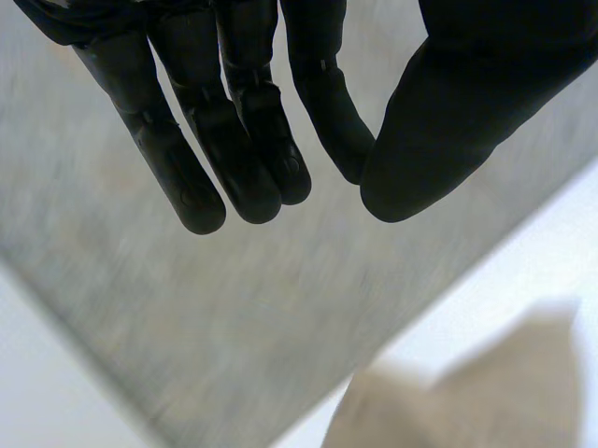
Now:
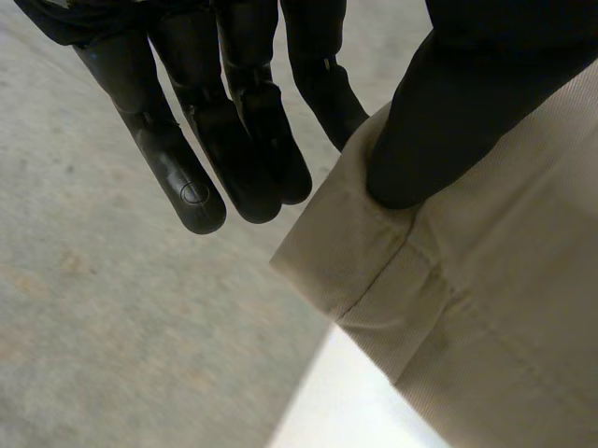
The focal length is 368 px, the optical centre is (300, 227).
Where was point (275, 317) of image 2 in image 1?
[384, 266]
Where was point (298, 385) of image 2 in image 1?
[382, 348]
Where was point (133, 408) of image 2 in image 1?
[212, 297]
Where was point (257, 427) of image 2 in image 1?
[324, 373]
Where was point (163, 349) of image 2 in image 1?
[262, 250]
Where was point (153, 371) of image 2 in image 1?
[245, 268]
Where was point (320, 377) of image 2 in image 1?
[417, 346]
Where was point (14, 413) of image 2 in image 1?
[105, 251]
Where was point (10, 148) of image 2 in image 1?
out of view
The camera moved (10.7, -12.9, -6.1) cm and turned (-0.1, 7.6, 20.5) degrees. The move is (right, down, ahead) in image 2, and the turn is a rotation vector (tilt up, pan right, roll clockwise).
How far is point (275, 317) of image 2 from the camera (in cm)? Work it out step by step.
In image 1: (384, 266)
Lens distortion: small
With the camera's turn undone = (384, 266) rotated by (0.1, -7.6, -20.5) degrees = (343, 242)
Disparity in y = 242 - 317 = -75 px
Pixels from centre = 242 - 227 = 15 px
Depth = (focal length * move down - pixels from centre * move ahead) / disparity = (368 * (-12.9) - 15 * (-6.1)) / (-75) = (-4747.2 - (-91.5)) / (-75) = -4655.7 / (-75) = 62.1 cm
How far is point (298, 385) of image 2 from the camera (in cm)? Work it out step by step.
In image 1: (382, 348)
Lens distortion: small
With the camera's turn undone = (382, 348) rotated by (0.1, -7.6, -20.5) degrees = (369, 317)
Disparity in x = 369 - 298 = 71 px
Pixels from centre = 369 - 300 = 69 px
Depth = (focal length * move right - pixels from centre * move ahead) / disparity = (368 * 10.7 - 69 * (-6.1)) / 71 = (3937.6 - (-420.9)) / 71 = 4358.5 / 71 = 61.4 cm
